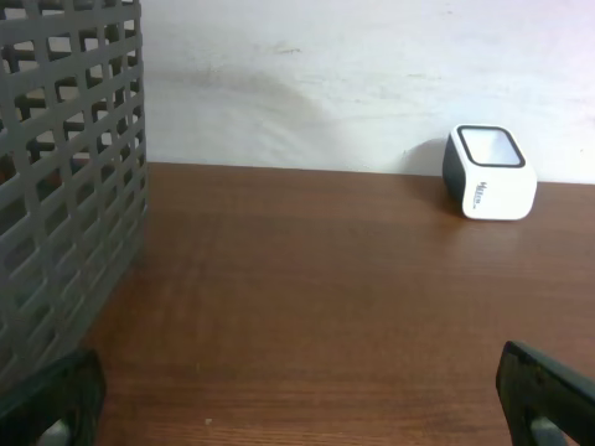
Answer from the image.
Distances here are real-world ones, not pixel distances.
Operator: I'm wondering how far the spot at pixel x=52, y=373 is from the spot at pixel x=579, y=284. A rough figure will do.
Robot: 466 mm
Operator: what depth is the spot at pixel x=544, y=378 at
A rough figure will do.
Robot: 77 mm
Operator: The spot at pixel x=579, y=284 vs the spot at pixel x=216, y=217: is the first one farther from the camera? Yes or no?
Robot: No
Operator: Along the viewing direction, how far away is the spot at pixel x=153, y=257? A rough figure will do.
Robot: 414 mm
Operator: Checking: how far is the spot at pixel x=537, y=86 from my camera right now? A rough figure will do.
Robot: 559 mm
Operator: Now find how far the spot at pixel x=544, y=378 is from the spot at pixel x=216, y=217. A rough figure will do.
Robot: 439 mm
Operator: Please report the distance between the lens and the spot at pixel x=156, y=198. A rough figure will do.
Robot: 526 mm
